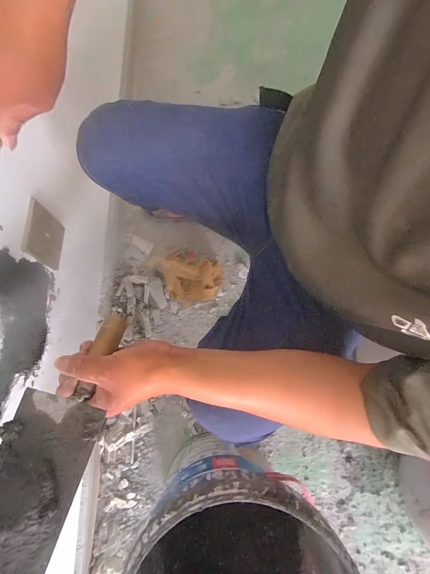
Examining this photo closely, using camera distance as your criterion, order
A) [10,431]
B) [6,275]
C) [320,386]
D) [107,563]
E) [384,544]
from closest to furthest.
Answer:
1. [10,431]
2. [320,386]
3. [6,275]
4. [107,563]
5. [384,544]

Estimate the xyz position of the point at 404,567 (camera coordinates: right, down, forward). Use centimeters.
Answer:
(45.7, 68.7, 60.0)

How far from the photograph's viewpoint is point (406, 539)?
61.9 centimetres

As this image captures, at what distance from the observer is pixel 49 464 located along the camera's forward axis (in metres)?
0.191

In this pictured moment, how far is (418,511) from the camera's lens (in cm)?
52.0

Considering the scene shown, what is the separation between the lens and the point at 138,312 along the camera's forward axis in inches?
26.61

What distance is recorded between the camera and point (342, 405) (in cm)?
26.2

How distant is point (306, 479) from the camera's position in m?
0.632

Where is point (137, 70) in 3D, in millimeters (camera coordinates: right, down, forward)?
(-288, -771, 937)

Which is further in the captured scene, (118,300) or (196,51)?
(196,51)

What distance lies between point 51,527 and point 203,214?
1.392ft

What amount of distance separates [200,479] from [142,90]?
118.0cm

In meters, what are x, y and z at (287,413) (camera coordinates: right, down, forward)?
(0.078, 0.139, 0.268)

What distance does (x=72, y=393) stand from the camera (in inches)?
9.48

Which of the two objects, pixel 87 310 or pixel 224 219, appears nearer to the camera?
pixel 224 219

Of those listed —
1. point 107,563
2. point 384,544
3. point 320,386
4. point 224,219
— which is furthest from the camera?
point 384,544

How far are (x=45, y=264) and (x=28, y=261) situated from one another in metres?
0.041

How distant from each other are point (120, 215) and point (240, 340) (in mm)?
597

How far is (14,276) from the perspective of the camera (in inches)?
13.13

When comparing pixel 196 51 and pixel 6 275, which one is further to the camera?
pixel 196 51

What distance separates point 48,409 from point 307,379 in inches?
10.36

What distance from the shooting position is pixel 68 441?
202 millimetres

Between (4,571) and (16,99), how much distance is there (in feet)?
1.192
